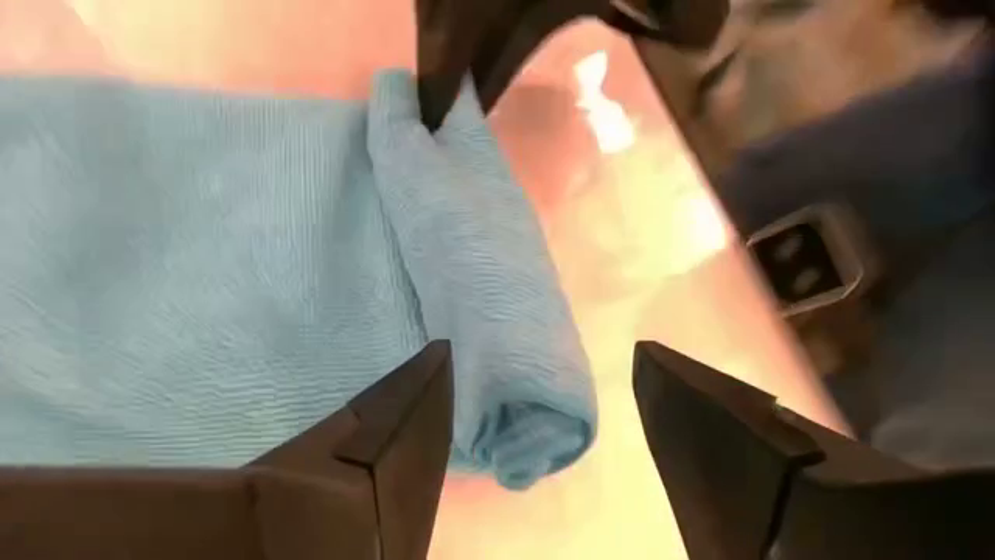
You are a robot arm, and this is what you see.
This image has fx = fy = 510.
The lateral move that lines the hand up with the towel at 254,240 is 9.2 centimeters left.
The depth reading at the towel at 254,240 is 16.5 centimeters.
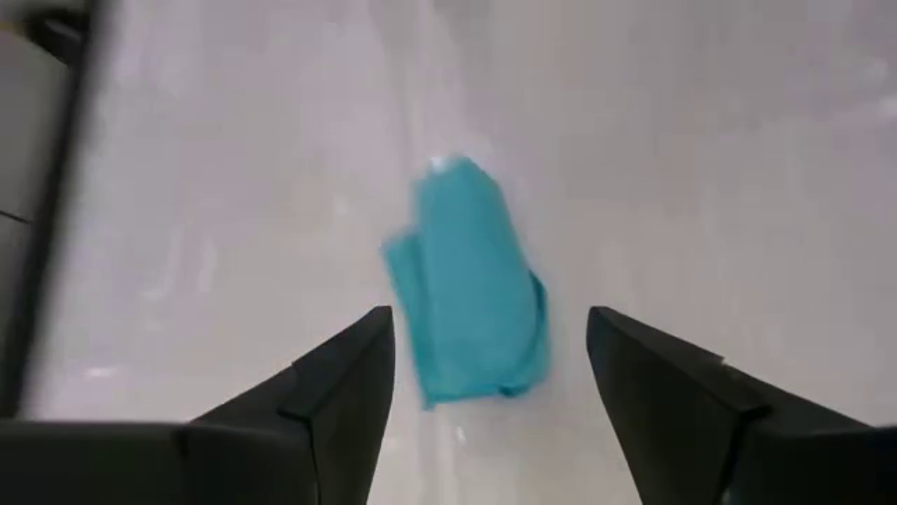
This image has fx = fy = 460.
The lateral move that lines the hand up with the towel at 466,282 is 0.2 centimeters left.
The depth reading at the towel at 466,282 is 28.9 centimeters.
